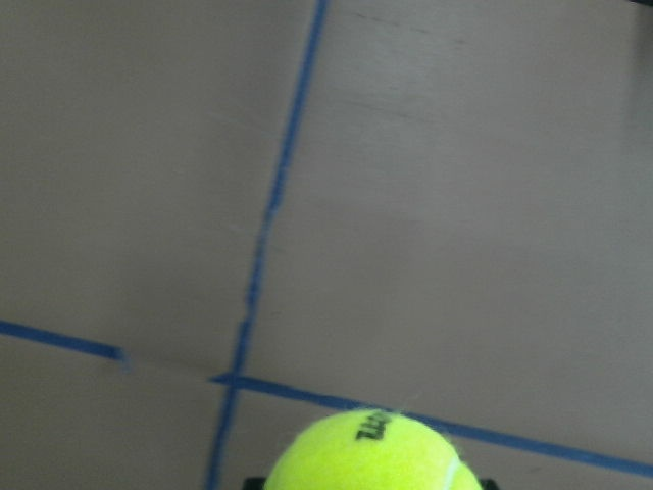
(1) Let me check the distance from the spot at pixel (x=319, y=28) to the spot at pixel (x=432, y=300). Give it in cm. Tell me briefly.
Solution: Straight line: 25.0 centimeters.
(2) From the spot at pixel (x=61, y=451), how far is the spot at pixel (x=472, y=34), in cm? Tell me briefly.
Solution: approx 47.5 centimeters
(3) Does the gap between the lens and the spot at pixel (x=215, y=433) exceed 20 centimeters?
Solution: yes
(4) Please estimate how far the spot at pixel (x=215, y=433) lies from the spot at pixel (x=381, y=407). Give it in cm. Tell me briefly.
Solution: I'd say 12.9 centimeters.
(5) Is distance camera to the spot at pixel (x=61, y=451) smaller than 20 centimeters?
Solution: no
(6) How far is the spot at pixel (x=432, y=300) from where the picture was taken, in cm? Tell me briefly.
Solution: I'd estimate 38.2 centimeters.
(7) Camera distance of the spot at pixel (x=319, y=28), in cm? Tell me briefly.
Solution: I'd say 40.5 centimeters.
